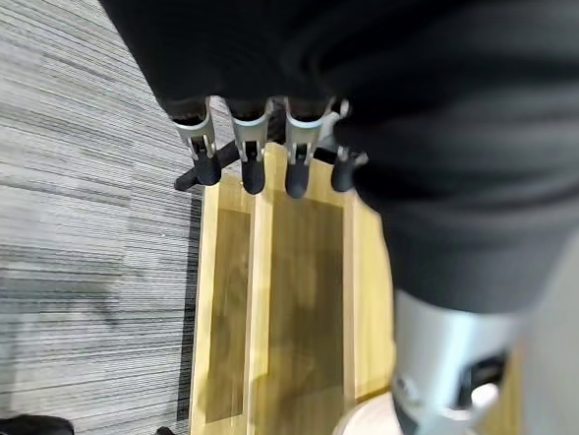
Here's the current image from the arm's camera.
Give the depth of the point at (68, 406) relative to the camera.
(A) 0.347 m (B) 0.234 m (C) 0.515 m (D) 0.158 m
C
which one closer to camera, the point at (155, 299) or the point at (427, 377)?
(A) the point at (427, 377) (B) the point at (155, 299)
A
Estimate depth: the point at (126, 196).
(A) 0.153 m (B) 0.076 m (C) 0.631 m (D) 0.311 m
C
